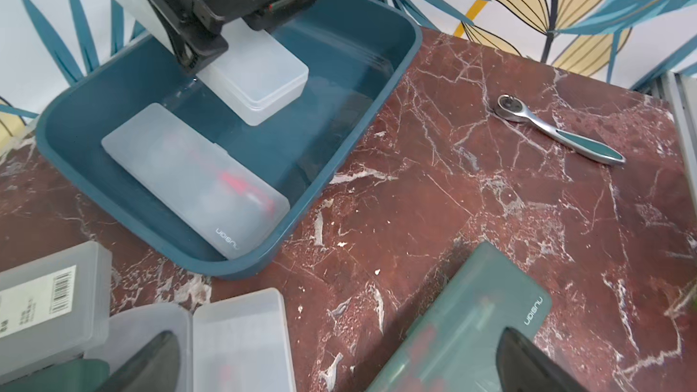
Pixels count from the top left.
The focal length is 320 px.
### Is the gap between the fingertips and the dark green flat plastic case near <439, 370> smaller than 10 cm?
No.

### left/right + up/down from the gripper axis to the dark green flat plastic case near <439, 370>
Right by 7.6 cm; down by 14.9 cm.

